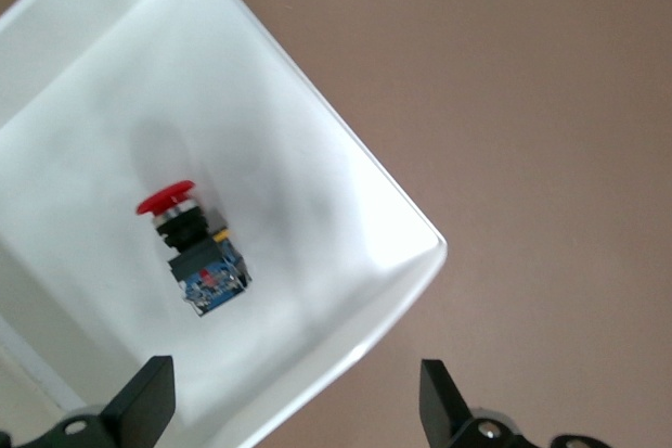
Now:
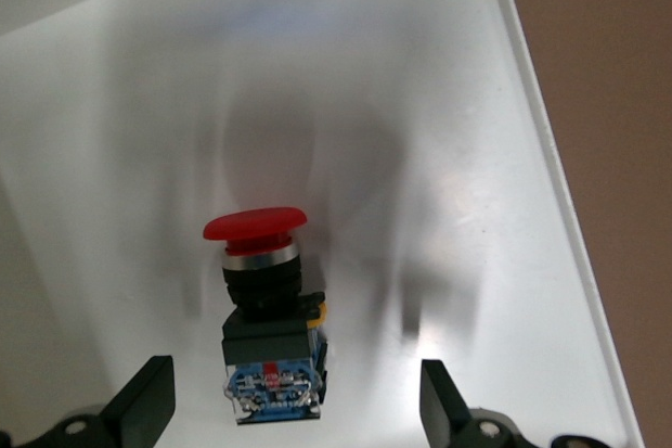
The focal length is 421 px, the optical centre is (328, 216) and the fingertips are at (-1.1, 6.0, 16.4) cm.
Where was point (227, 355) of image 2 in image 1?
[176, 276]
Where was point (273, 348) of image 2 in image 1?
[200, 260]
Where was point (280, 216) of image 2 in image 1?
[176, 187]
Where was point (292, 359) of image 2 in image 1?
[213, 262]
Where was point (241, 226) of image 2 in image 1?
[156, 199]
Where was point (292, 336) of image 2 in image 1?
[208, 248]
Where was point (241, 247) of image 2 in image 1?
[159, 211]
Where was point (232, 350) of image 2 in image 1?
[178, 272]
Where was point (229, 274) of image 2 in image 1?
[159, 230]
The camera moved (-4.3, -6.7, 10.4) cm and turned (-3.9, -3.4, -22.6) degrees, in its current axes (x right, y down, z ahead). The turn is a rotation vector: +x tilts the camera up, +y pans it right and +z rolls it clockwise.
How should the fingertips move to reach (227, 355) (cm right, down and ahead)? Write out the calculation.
In image 1: (176, 276)
Lens distortion: small
Without the rotation = (176, 276) rotated by (3.9, 3.4, 22.6) degrees = (198, 190)
Shift in y = 190 − 355 = -165 px
Pixels from centre = 190 − 216 = -26 px
Depth = (focal length × move down − pixels from centre × move ahead) ÷ shift = (421 × (-6.7) − (-26) × 10.4) ÷ (-165) = (-2820.7 − (-270.4)) ÷ (-165) = -2550.3 ÷ (-165) = 15.5 cm
Right of the camera = (x − centre x) × depth ÷ focal length = (227 − 328) × 15.5 ÷ 421 = -3.7 cm
Down from the camera = (y − centre y) × depth ÷ focal length = (355 − 216) × 15.5 ÷ 421 = 5.1 cm
Offset = (right, down, depth) − fingertips = (-3.7, 5.1, 15.5) − (-1.1, 6.0, 16.4) = (-2.6, -0.9, -0.9) cm
Is that point where the fingertips would close? maybe
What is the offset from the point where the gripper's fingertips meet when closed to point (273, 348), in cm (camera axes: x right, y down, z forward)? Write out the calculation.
In image 1: (200, 260)
Lens distortion: small
Without the rotation = (200, 260) rotated by (3.9, 3.4, 22.6) degrees = (225, 185)
Shift in y = 185 − 348 = -163 px
Pixels from centre = 185 − 216 = -31 px
Depth = (focal length × move down − pixels from centre × move ahead) ÷ shift = (421 × (-6.7) − (-31) × 10.4) ÷ (-163) = (-2820.7 − (-322.4)) ÷ (-163) = -2498.3 ÷ (-163) = 15.3 cm
Right of the camera = (x − centre x) × depth ÷ focal length = (273 − 328) × 15.3 ÷ 421 = -2.0 cm
Down from the camera = (y − centre y) × depth ÷ focal length = (348 − 216) × 15.3 ÷ 421 = 4.8 cm
Offset = (right, down, depth) − fingertips = (-2.0, 4.8, 15.3) − (-1.1, 6.0, 16.4) = (-0.9, -1.2, -1.1) cm
Is that point where the fingertips would close? maybe
